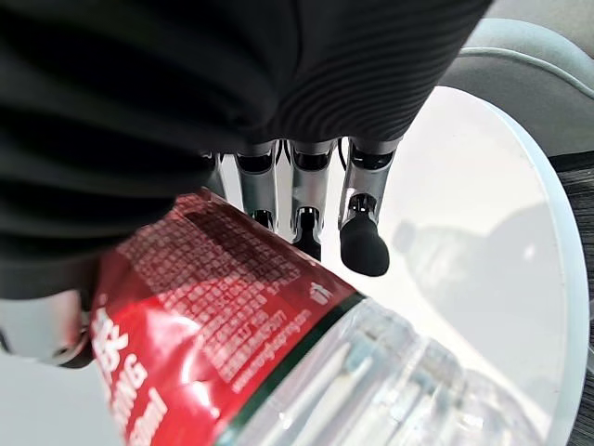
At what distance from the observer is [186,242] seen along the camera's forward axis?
0.278 feet

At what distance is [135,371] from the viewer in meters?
0.069

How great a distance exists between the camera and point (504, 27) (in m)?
0.311

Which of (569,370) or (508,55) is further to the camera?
(508,55)

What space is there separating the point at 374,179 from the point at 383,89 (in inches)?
2.57

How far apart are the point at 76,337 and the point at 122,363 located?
3.1 centimetres

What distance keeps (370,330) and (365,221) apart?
0.075 metres

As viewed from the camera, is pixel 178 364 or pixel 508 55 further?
pixel 508 55

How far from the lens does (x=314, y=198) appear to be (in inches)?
5.84

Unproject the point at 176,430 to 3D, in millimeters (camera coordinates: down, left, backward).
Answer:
(43, 24, -62)

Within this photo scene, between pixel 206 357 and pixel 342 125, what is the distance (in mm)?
67

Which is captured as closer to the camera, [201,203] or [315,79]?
[315,79]

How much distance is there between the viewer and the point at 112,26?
36 mm

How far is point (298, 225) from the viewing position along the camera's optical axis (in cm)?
15.5

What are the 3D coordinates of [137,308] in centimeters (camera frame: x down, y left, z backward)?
(2.0, 4.0, -7.4)

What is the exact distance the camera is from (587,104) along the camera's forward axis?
35.0cm

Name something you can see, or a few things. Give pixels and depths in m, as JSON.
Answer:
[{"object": "label", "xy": [205, 308], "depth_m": 0.071}]

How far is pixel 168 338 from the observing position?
69 millimetres
